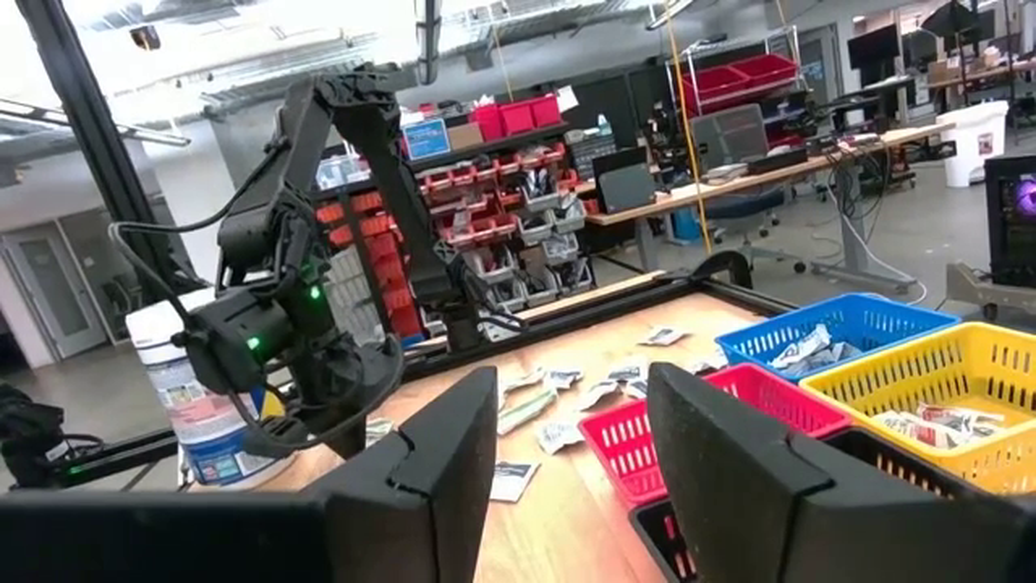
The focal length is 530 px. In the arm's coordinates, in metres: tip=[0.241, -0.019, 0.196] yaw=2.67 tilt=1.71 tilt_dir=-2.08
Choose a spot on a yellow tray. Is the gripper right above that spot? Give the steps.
Yellow tray: at (965, 366)
Going straight down, the gripper lands: below the image
Gap right in the image ≈ 0.285 m
Gap up in the image ≈ 0.268 m
Image right, in the arm's axes = (cos(yaw), sin(yaw)) = (cos(2.67), sin(2.67)) = (-0.891, 0.454)
Image up, in the arm's axes = (-sin(yaw), cos(yaw)) = (-0.454, -0.891)
Move = gap right * image right + gap up * image up = 0.285 * (-0.891, 0.454) + 0.268 * (-0.454, -0.891) = (-0.376, -0.109) m
Target = tip + move = (0.241, -0.019) + (-0.376, -0.109) = (-0.135, -0.128) m
Distance to move = sqrt((-0.376)^2 + (-0.109)^2) = 0.391 m
Lined up (within 0.02 m)? 0.391 >= 0.02, so no
